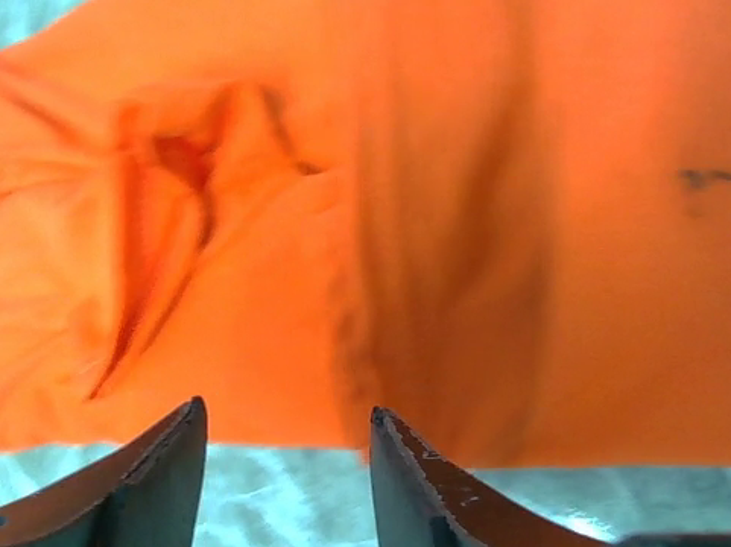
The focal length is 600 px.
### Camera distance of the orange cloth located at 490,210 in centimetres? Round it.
18 centimetres

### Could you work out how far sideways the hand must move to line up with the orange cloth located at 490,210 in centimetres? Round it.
right by 6 centimetres

